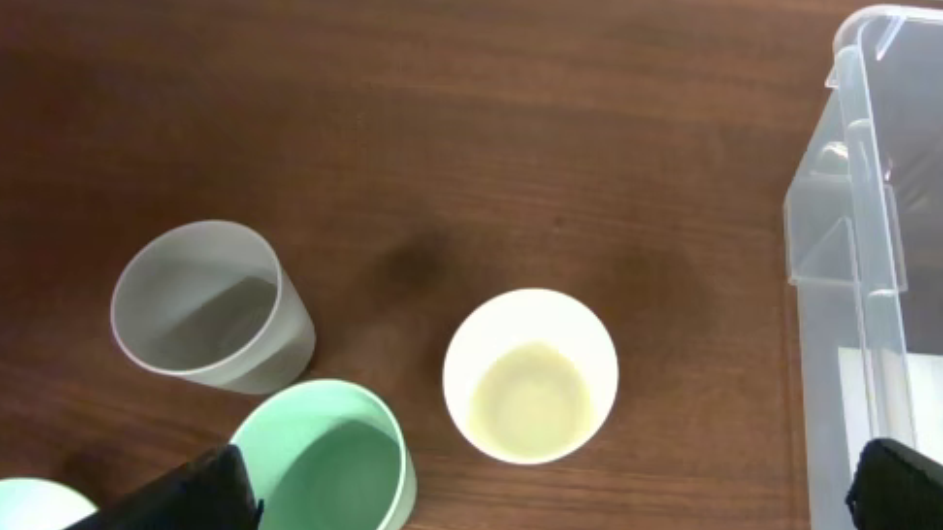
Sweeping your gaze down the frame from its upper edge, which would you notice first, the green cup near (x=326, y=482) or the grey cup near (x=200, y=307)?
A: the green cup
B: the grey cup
B

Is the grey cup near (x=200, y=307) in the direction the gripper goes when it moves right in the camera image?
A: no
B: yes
A

